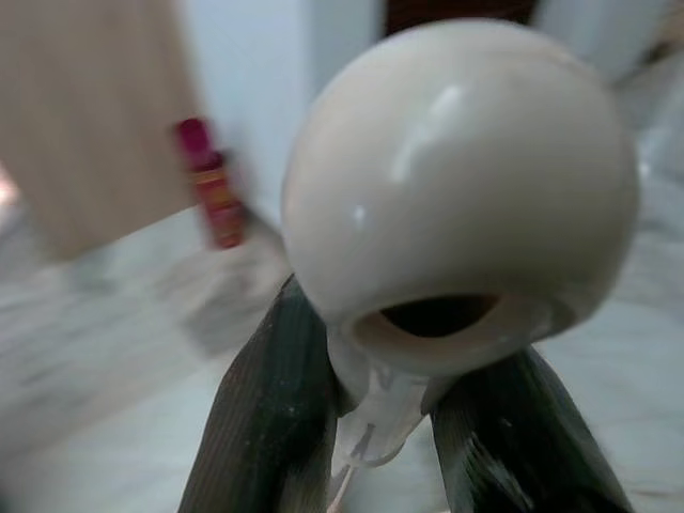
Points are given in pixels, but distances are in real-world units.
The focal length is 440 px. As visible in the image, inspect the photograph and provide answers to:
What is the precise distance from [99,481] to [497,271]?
2.988 feet

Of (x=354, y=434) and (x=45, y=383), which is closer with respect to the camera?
(x=354, y=434)

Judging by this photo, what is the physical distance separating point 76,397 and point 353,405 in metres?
0.93

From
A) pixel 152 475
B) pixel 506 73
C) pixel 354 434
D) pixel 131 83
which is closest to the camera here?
pixel 506 73

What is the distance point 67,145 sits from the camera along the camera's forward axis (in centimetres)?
88.8

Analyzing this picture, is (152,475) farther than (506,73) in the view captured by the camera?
Yes

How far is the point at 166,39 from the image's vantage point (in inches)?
35.25

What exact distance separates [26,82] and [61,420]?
2.046ft

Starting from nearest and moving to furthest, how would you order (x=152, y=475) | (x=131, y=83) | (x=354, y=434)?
(x=354, y=434) → (x=152, y=475) → (x=131, y=83)

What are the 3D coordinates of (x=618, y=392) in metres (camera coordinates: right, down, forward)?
(0.512, 0.258, 0.818)

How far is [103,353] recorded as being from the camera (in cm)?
86.4

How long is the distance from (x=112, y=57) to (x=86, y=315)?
53.1cm

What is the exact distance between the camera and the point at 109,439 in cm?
77.6

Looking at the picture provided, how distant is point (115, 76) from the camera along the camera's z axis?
87.5cm

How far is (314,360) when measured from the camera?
62 millimetres

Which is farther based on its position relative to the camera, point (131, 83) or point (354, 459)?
point (131, 83)

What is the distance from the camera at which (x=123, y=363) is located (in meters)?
0.85

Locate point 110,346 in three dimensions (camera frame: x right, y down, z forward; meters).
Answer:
(-0.472, 0.183, 0.872)

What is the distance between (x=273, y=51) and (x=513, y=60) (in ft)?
2.51

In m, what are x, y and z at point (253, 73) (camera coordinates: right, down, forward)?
(-0.165, -0.328, 0.780)

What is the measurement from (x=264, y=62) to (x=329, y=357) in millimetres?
781

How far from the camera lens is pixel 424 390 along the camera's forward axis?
6.8 centimetres

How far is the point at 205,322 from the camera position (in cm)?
90.6
